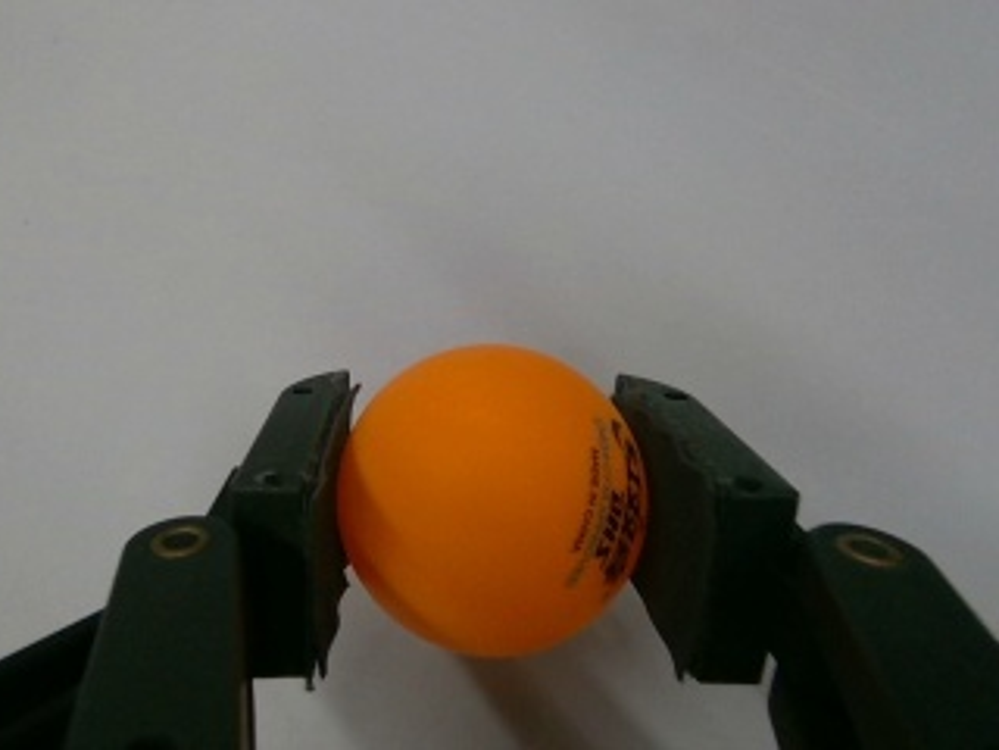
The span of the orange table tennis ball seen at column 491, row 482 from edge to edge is 33 millimetres.
